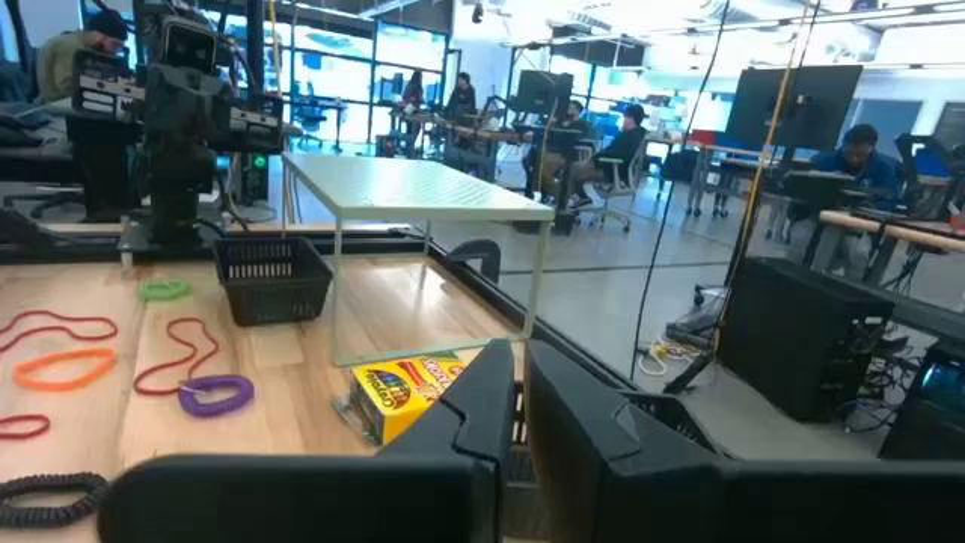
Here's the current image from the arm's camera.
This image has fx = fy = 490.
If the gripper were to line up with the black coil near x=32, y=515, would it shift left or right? left
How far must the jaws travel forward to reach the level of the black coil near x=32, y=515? 4.3 inches
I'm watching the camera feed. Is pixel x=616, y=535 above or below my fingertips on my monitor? below
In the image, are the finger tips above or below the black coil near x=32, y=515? above
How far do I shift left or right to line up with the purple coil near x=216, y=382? left 9.0 inches
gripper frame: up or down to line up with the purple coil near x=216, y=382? down
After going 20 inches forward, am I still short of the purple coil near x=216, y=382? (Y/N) N
